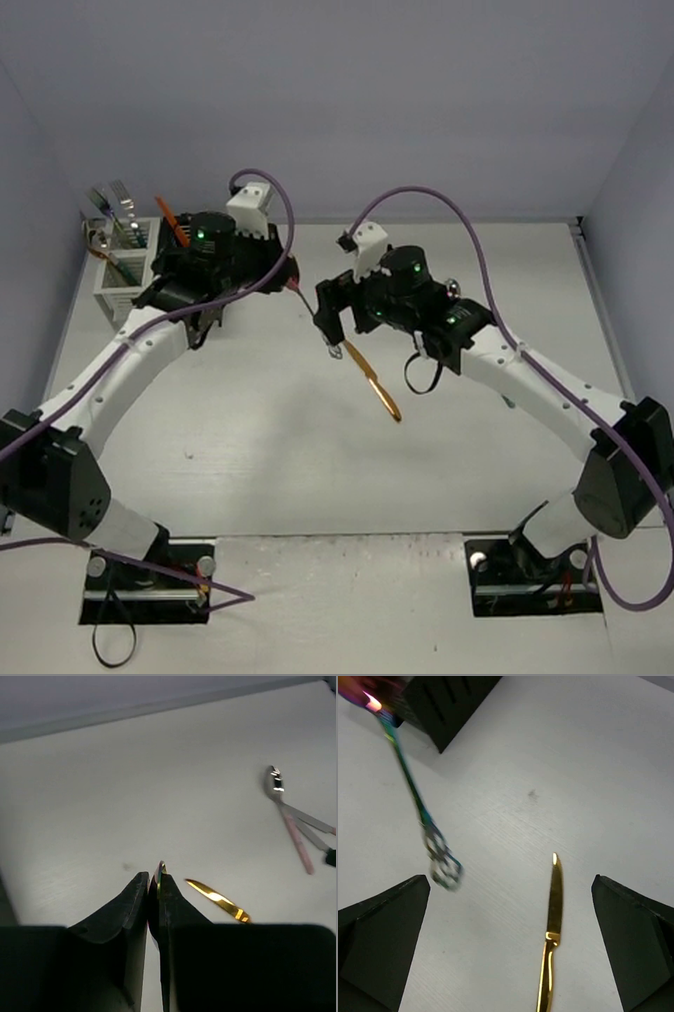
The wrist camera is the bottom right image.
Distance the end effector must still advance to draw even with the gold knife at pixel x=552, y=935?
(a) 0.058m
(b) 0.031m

(a)

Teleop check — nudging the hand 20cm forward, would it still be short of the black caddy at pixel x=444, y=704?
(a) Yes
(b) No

(a)

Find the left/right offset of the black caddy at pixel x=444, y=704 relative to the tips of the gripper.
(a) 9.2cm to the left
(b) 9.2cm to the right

(a)

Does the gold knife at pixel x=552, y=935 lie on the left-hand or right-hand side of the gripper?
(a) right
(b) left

(a)

